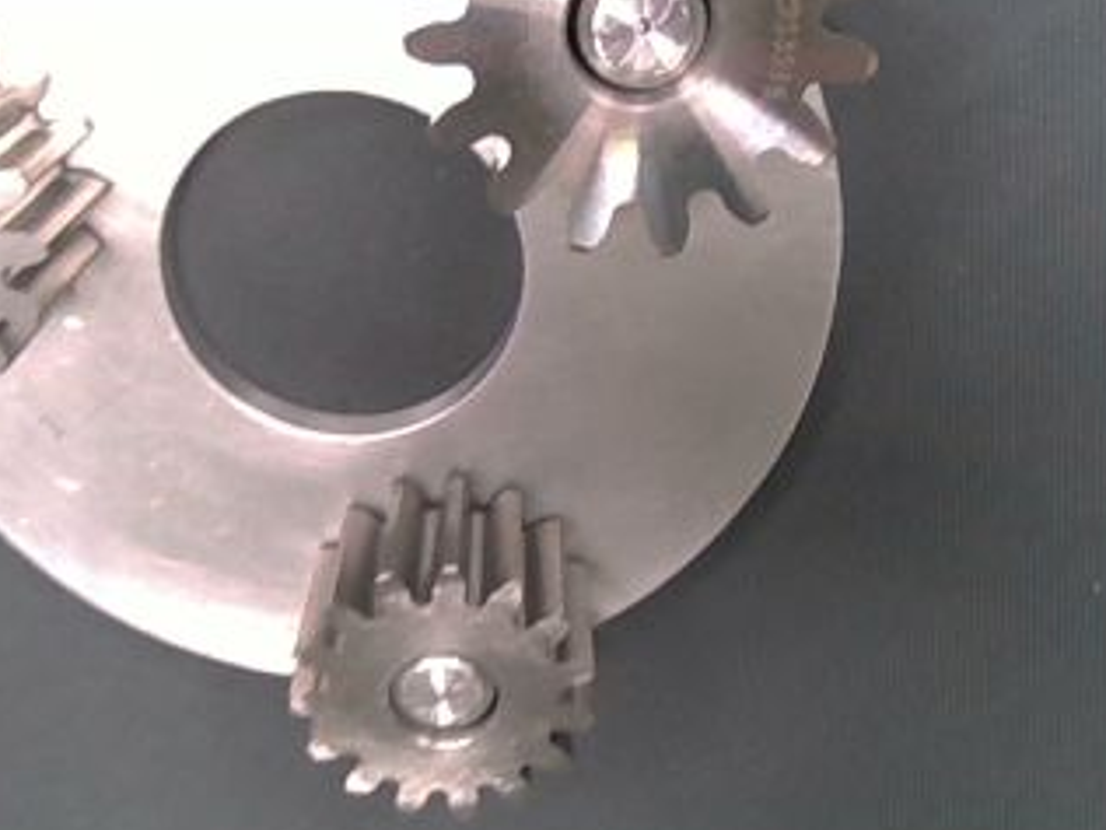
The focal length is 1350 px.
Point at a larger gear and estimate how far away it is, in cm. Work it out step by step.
Pixel: (442, 674)
Edges: (441, 502), (441, 796)
Size in pixels = 796 - 502 = 294 px
Physical size ~ 4.2 cm
Depth = focal length * physical size / size in pixels = 1350 * 4.2 / 294 = 19.3 cm
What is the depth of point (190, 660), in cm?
22.2
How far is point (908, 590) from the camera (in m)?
0.215
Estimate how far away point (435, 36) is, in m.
0.137
